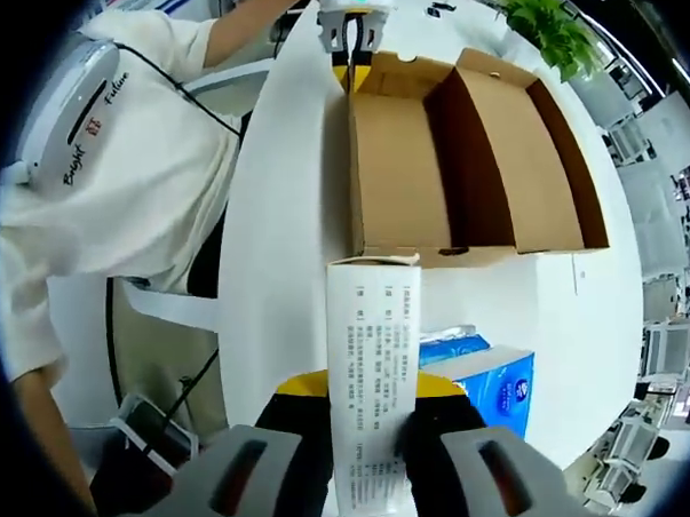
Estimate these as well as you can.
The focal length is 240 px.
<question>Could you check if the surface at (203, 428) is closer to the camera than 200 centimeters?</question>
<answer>yes</answer>
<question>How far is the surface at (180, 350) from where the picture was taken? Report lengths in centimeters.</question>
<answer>89.9 centimeters</answer>
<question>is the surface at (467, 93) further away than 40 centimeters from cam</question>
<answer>no</answer>
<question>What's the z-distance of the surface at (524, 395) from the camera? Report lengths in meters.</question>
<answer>0.133 meters</answer>
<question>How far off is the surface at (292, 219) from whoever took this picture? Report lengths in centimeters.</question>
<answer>27.3 centimeters</answer>
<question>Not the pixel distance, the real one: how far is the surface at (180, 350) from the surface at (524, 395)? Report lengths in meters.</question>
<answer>1.261 meters</answer>
